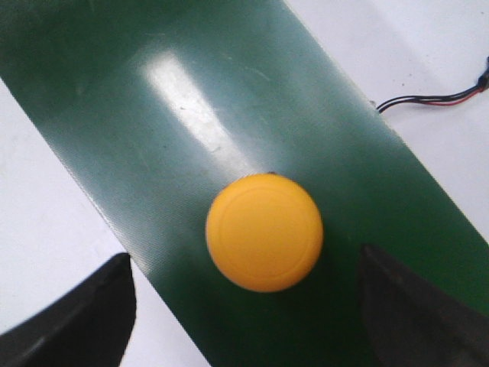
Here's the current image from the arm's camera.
Prompt: How far in the gripper's pointing direction does the yellow button lie beyond the fingertips? (in cm) Roughly is fine. Return JSON.
Response: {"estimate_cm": 2}

